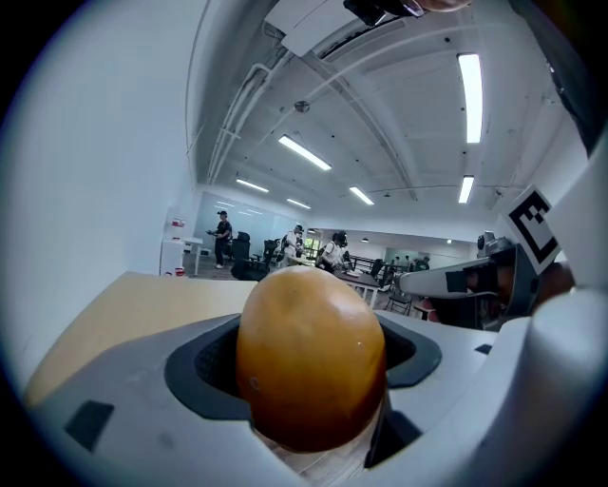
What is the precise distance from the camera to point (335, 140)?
2.637 metres

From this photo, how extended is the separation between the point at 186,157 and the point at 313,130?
234.6 centimetres

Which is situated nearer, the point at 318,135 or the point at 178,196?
the point at 178,196

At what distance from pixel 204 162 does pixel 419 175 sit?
583.9 centimetres

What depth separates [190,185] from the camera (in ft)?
8.707

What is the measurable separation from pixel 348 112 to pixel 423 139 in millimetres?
1408

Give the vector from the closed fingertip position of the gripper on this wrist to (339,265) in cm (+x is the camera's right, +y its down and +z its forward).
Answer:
(61.5, 35.9, 245.9)

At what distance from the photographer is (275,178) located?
5.012 meters

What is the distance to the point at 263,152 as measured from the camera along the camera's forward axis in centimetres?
358.7

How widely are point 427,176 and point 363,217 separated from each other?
251.1cm

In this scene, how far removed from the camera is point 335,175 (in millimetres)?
4118

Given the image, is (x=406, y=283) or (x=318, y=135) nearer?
(x=406, y=283)

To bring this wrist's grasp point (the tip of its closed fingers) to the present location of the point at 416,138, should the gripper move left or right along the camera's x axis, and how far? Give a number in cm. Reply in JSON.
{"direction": "right", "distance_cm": 194.8}

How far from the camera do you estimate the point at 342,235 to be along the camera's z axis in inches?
101.68

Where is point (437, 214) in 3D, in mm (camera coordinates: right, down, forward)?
(4034, -886, 3440)

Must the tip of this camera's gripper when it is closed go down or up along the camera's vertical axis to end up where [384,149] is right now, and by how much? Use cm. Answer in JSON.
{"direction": "up", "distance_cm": 183.6}

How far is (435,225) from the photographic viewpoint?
346.8 cm

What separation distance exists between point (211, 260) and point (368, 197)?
5.001 m

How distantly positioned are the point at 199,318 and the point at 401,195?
5313 millimetres

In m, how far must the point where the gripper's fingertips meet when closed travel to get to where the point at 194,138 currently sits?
2.588

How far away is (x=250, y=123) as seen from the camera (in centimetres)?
245.8

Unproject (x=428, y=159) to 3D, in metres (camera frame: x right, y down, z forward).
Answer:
(2.545, -1.738, 2.165)

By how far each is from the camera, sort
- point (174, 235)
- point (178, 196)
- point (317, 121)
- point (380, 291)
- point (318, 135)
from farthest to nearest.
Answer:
point (380, 291)
point (318, 135)
point (317, 121)
point (178, 196)
point (174, 235)

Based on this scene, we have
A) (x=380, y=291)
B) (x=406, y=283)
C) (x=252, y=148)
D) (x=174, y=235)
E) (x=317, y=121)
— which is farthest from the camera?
(x=380, y=291)

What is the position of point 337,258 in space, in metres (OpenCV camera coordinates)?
(0.576, 0.267, 2.530)

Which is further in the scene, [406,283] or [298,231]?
[298,231]

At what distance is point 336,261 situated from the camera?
2512 millimetres
